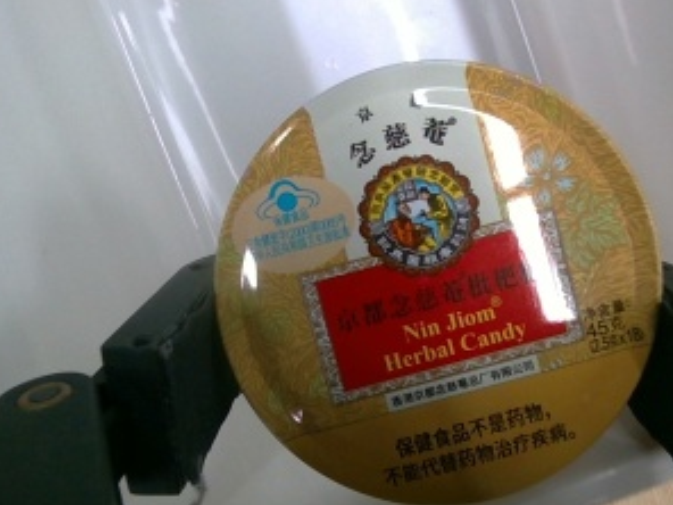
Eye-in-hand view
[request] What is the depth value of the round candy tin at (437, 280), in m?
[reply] Approx. 0.070 m.
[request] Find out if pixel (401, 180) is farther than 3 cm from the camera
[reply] Yes.
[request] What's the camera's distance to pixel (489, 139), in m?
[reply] Approx. 0.068 m.
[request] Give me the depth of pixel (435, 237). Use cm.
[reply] Approx. 7.0 cm.
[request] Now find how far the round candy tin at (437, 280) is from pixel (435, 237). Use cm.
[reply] Approx. 0.6 cm.
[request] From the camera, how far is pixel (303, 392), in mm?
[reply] Approx. 73 mm.
